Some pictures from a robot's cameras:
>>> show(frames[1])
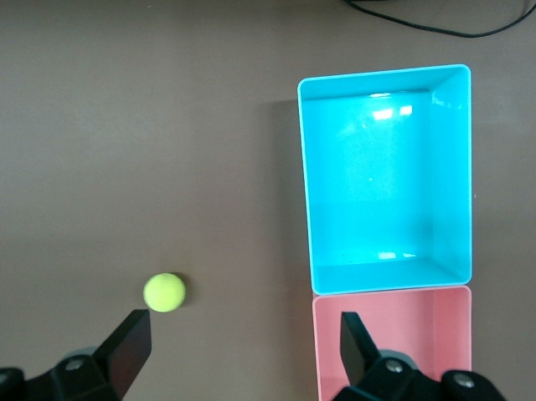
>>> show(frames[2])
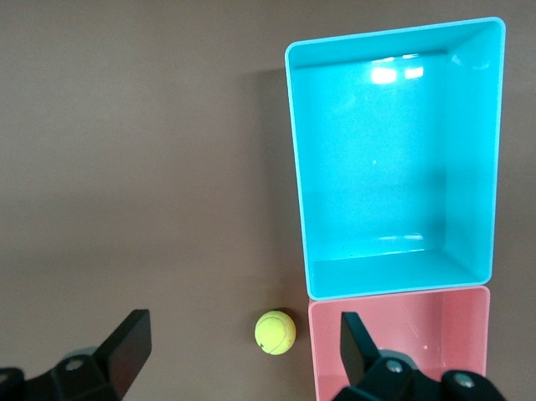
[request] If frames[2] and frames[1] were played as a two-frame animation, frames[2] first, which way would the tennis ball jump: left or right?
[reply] left
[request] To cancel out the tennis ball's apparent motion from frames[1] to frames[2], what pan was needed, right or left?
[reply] right
